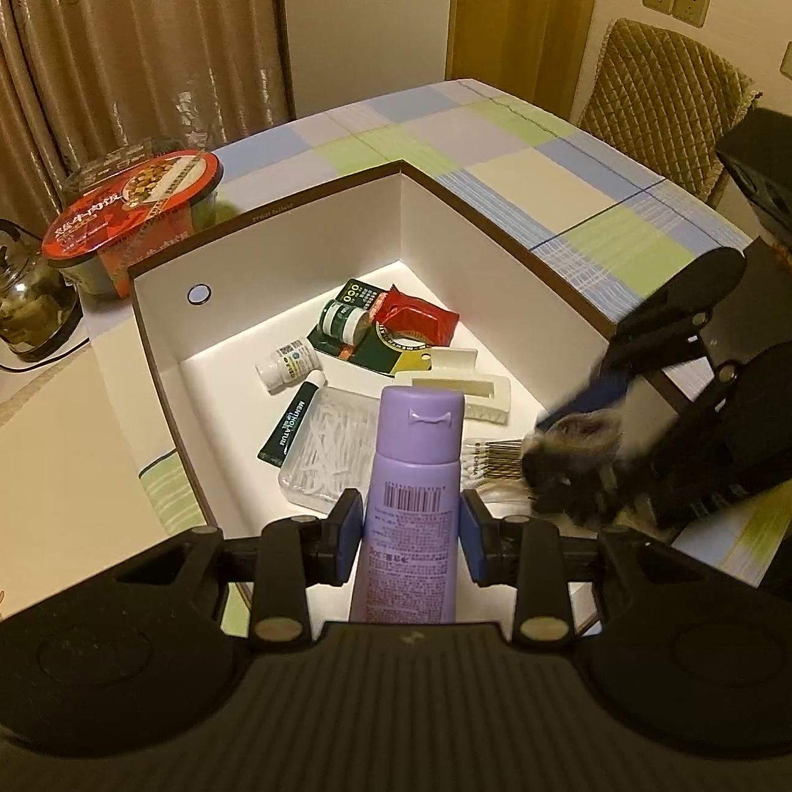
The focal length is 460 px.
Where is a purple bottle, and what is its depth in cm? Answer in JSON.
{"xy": [406, 568], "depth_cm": 12.8}
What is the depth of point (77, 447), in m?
0.59
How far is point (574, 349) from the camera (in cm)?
28.8
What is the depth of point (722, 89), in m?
0.67
